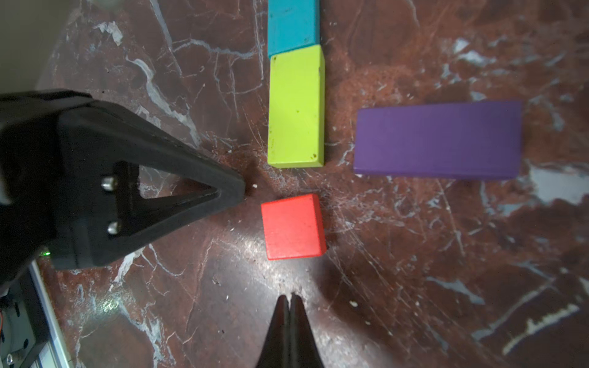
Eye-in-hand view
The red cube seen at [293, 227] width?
The real-world width of the red cube seen at [293, 227] is close to 3.2 centimeters.
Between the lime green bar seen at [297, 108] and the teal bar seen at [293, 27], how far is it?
Measured point to point, the teal bar seen at [293, 27] and the lime green bar seen at [297, 108] are 4.4 centimeters apart.
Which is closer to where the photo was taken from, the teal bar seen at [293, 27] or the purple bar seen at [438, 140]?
Measured from the camera, the closer of the teal bar seen at [293, 27] and the purple bar seen at [438, 140] is the purple bar.
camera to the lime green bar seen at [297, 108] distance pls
The camera is separated from the lime green bar seen at [297, 108] by 11.2 centimeters.
